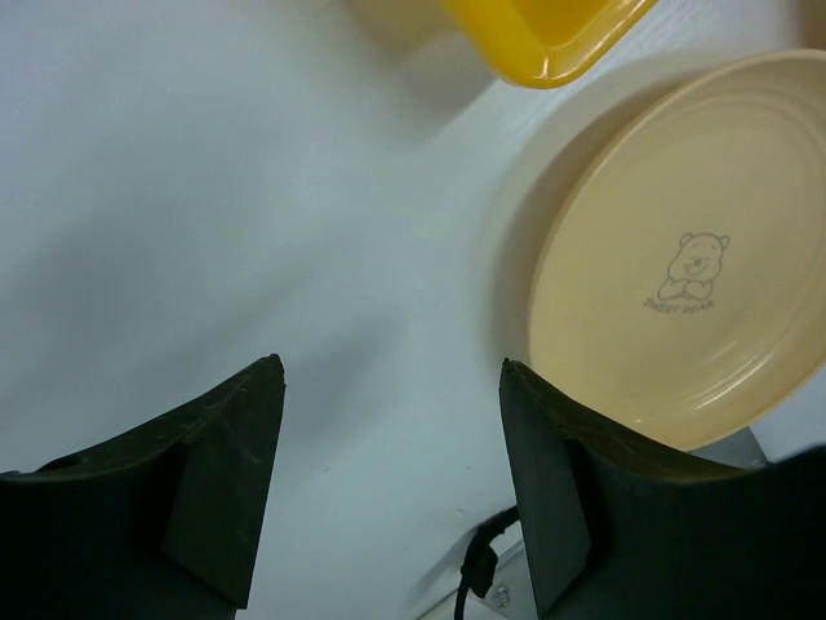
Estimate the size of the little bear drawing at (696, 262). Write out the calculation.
Physical span ≈ 3.3 cm
Edge pixels: (682, 298), (708, 234)
Span in pixels = √((708 − 682)² + (298 − 234)²) = 69 px
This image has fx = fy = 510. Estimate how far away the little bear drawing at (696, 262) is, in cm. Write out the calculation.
Depth = focal length × physical span / span in pixels = 510 × 3.3 / 69 = 24.4 cm
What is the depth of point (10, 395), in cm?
19.8
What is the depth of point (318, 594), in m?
0.296
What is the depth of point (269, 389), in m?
0.134
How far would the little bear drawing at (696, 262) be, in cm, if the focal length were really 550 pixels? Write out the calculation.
Depth = focal length × physical span / span in pixels = 550 × 3.3 / 69 = 26.3 cm
